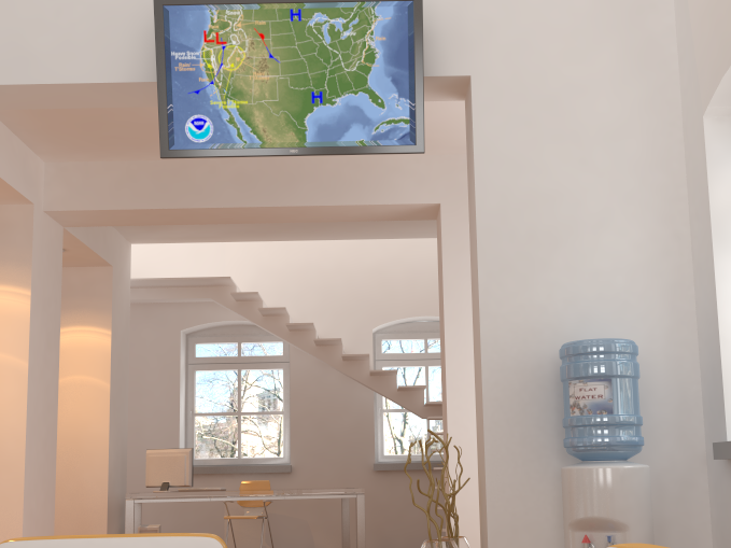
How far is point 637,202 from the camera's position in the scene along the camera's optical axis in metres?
5.05

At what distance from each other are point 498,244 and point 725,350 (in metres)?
1.24

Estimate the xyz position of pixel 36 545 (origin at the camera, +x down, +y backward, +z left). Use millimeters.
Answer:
(1039, -3614, 1263)

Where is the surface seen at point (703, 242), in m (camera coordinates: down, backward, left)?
(-0.16, -4.81, -1.70)

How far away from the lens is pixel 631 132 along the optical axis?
16.8ft

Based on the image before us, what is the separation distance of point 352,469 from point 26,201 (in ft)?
17.2

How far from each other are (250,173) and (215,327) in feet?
14.6

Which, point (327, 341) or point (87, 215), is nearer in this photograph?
point (87, 215)

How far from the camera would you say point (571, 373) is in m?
4.51

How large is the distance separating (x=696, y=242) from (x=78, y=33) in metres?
3.47

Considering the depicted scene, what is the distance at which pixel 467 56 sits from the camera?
523 centimetres

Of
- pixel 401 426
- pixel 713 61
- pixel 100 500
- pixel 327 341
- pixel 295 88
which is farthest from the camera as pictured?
pixel 401 426

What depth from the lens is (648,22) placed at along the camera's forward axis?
5258 millimetres

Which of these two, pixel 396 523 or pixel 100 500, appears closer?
pixel 100 500

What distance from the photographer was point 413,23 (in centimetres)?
502

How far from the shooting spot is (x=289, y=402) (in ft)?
37.9

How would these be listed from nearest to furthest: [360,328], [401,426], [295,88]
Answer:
1. [295,88]
2. [360,328]
3. [401,426]

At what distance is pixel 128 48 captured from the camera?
207 inches

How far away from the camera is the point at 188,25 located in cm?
503

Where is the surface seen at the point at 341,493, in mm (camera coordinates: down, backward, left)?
(2108, -9060, 227)

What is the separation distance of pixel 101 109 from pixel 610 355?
13.1ft

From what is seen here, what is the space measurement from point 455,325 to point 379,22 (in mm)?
2987
